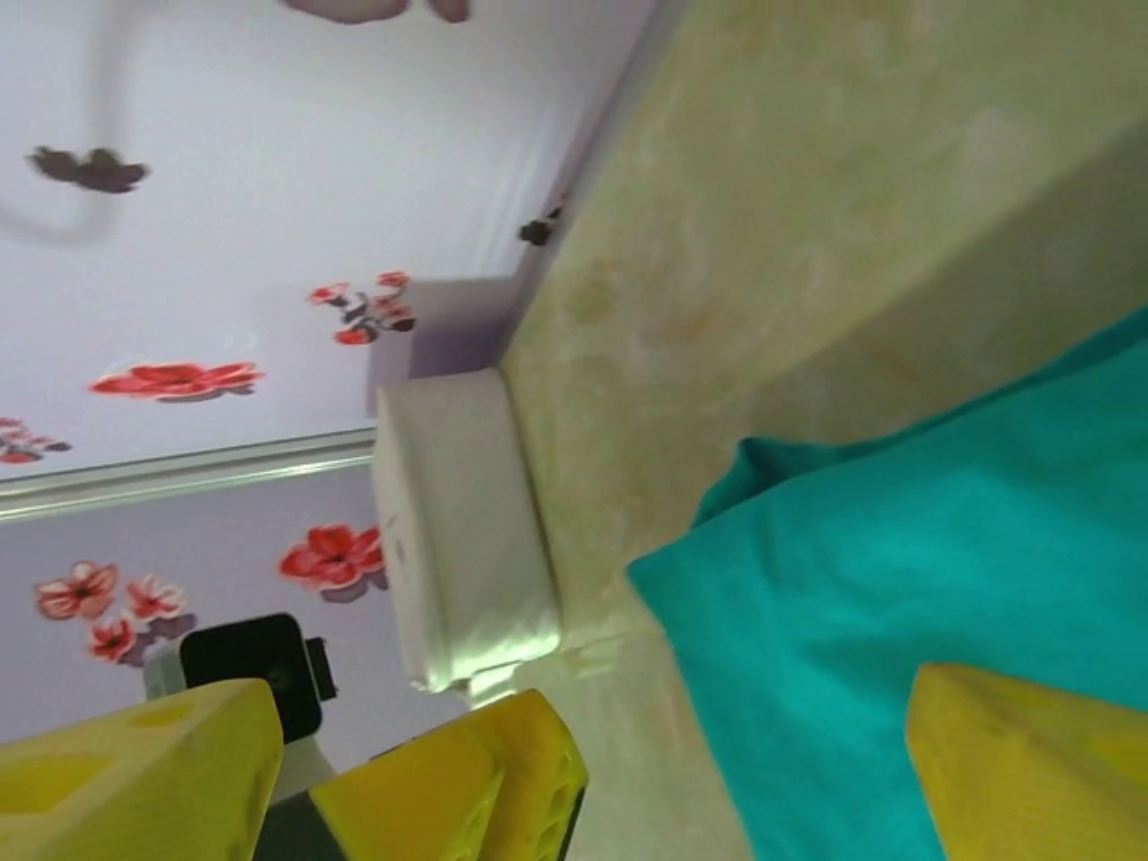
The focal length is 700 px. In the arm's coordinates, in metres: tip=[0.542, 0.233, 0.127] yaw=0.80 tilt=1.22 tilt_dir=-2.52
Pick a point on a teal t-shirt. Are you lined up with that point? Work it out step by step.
Teal t-shirt: pixel (933, 556)
Going straight down, the gripper lands at: (1015, 593)
Gap right in the picture: about -0.013 m
Gap up in the picture: about 0.002 m
Picture right, in the arm's axes = (cos(yaw), sin(yaw)) = (cos(0.80), sin(0.80)) = (0.697, 0.717)
Picture up, in the arm's axes = (-sin(yaw), cos(yaw)) = (-0.717, 0.697)
Move = gap right * picture right + gap up * picture up = -0.013 * (0.697, 0.717) + 0.002 * (-0.717, 0.697) = (-0.010, -0.008) m
Goal = tip + move = (0.542, 0.233) + (-0.010, -0.008) = (0.532, 0.225) m
Distance to move = sqrt((-0.010)^2 + (-0.008)^2) = 0.013 m
Lined up (within 0.02 m)? 0.013 < 0.02, so yes
